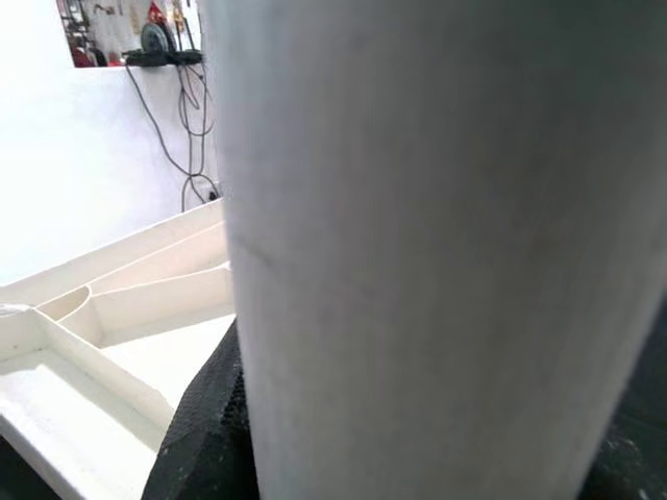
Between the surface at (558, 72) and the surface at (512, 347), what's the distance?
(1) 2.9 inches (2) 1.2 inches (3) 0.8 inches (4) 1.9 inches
(2) 1.2 inches
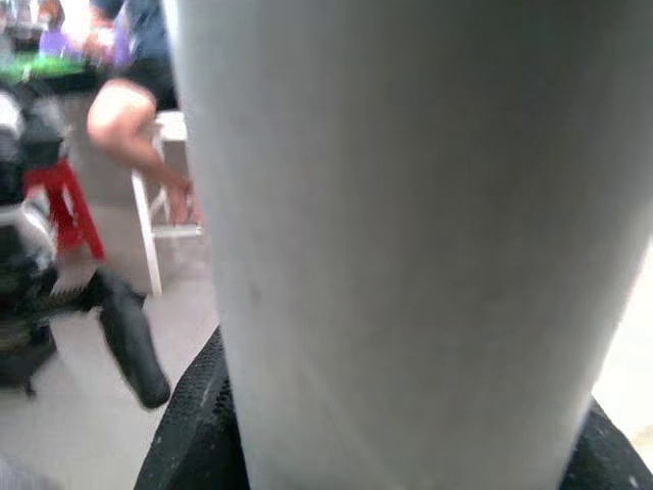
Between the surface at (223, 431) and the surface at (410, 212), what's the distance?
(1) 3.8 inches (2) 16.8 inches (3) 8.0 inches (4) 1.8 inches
(4) 1.8 inches
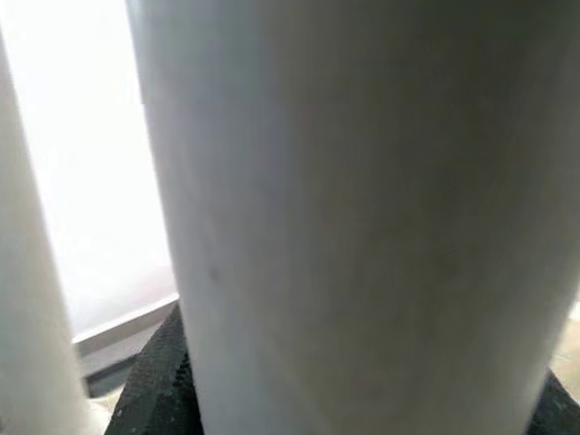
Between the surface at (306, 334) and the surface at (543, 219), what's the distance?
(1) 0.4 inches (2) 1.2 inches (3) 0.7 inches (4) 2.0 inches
(2) 1.2 inches
